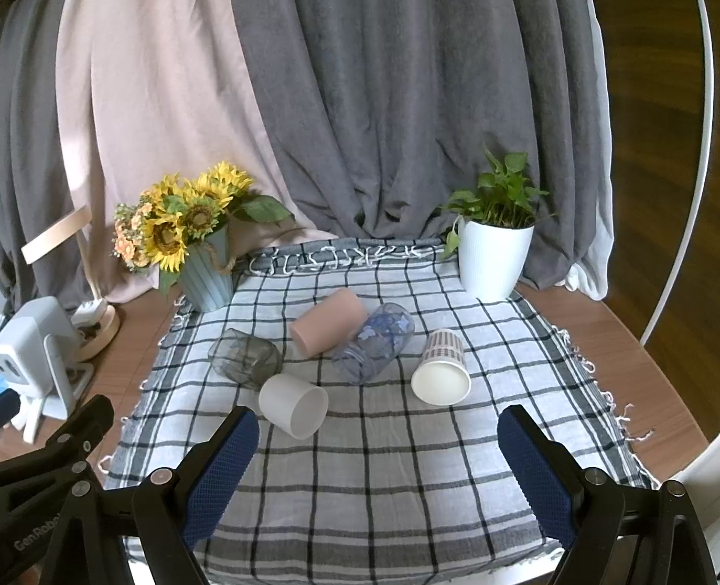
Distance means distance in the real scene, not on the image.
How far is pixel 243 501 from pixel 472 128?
27.43 inches

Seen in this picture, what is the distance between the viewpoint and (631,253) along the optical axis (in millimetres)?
453

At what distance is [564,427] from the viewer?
1.068 feet

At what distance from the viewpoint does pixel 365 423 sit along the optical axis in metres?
0.371

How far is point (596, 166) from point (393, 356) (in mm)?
505

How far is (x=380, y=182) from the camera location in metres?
0.635

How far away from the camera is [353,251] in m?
0.697

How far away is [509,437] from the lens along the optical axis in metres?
0.091

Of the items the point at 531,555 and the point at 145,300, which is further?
the point at 145,300

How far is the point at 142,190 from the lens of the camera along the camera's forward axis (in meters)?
0.547

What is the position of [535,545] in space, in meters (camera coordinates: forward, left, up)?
(0.211, -0.173, -0.251)

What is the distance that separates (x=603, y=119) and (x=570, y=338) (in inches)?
16.60

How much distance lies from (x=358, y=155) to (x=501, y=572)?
68.7cm

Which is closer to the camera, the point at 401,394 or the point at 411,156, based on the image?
the point at 401,394

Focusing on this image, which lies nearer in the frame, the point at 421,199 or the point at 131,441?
the point at 131,441

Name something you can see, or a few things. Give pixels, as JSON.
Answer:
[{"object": "smoky glass", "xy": [244, 357]}]

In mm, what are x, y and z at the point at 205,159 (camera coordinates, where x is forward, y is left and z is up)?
(577, 321, 282)

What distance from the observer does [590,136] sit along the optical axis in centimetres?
41.6
